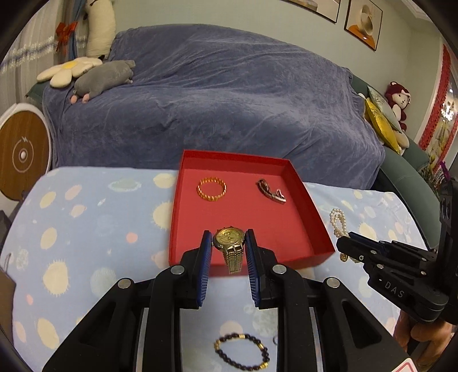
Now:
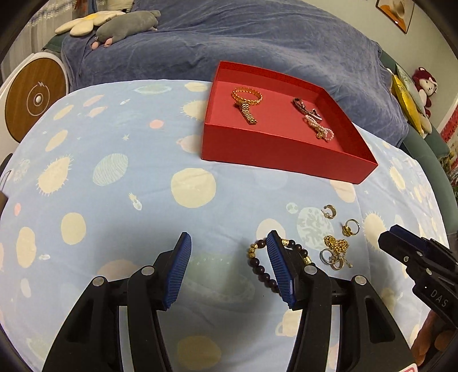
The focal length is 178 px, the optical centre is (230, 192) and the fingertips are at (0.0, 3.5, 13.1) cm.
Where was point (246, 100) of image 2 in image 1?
[210, 197]
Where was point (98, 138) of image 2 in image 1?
[86, 247]
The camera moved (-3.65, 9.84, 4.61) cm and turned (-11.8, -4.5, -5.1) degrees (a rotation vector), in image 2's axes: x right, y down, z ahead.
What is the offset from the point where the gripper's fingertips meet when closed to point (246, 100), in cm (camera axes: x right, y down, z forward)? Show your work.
Same point in image 1: (210, 197)
Lens distortion: too large to triangulate
Depth by eye: about 27.5 cm
Right of the camera: about 2.9 cm
Down from the camera: about -15.7 cm
Offset = (right, down, depth) - fingertips = (2.9, -15.7, 27.5) - (0.0, 3.5, 13.1) = (2.9, -19.2, 14.4) cm
Between the fingers? no
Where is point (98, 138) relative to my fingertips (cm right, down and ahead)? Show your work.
Same point in image 1: (86, 247)
Lens distortion: too large to triangulate
Depth by eye: about 18.9 cm
Right of the camera: about -18.3 cm
Down from the camera: about -7.6 cm
Offset = (right, down, depth) - fingertips = (-18.3, -7.6, 18.9) - (0.0, 3.5, 13.1) = (-18.3, -11.1, 5.8) cm
Between the fingers? no
